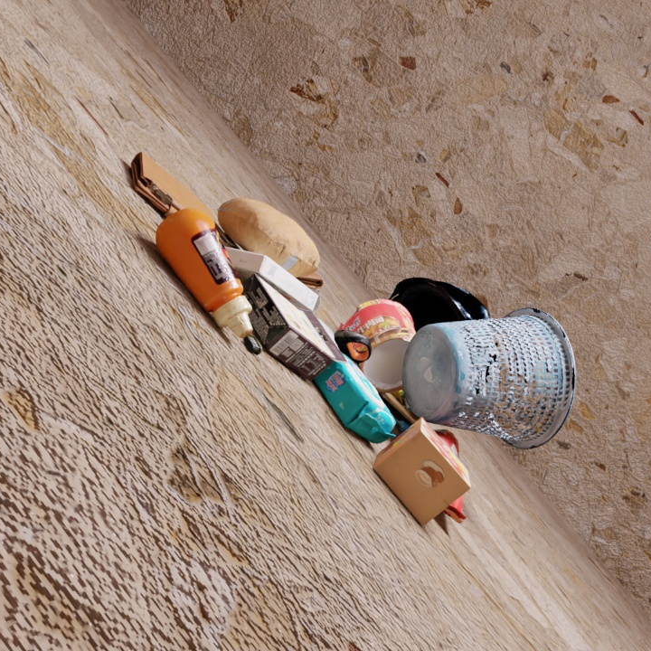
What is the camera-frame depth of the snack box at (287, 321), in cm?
104.9
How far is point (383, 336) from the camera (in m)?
1.334
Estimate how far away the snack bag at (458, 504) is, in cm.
118.3
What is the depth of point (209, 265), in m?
0.850
